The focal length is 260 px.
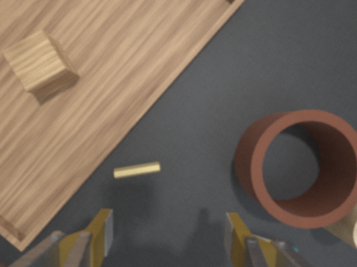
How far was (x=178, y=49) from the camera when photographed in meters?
0.241

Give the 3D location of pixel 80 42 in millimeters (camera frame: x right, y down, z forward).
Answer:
(-90, -84, 237)

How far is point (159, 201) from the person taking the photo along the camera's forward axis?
249mm

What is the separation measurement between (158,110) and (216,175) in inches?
3.28

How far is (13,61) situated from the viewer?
0.199m

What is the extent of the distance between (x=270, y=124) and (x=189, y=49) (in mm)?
101

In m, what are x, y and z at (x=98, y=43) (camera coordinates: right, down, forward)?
(-0.074, -0.083, 0.237)

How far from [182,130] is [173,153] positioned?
2.4 centimetres

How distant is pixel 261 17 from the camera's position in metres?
0.248

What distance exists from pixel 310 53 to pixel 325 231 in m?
0.173

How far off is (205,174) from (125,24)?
0.159 metres

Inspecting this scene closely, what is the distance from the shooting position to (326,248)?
0.849 ft

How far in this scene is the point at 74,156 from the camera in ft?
0.787

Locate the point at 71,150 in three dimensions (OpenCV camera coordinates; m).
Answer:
(-0.099, 0.016, 0.240)

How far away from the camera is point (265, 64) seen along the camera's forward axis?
0.818 ft

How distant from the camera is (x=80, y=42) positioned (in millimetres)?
237

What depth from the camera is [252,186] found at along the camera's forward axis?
0.675ft
